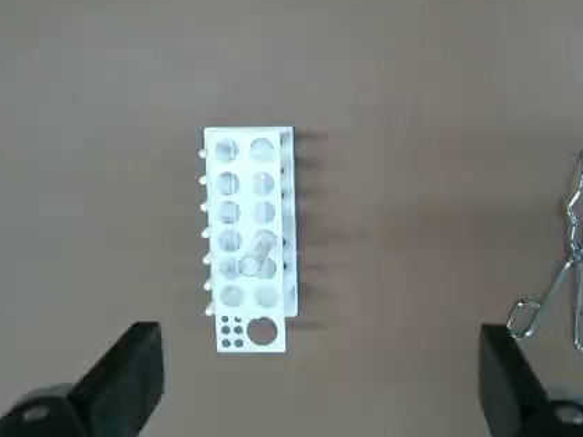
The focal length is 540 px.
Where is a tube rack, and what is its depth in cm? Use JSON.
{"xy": [249, 235], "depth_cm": 52.7}
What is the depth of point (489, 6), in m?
0.59
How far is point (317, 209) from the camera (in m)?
0.62
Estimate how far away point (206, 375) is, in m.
0.65
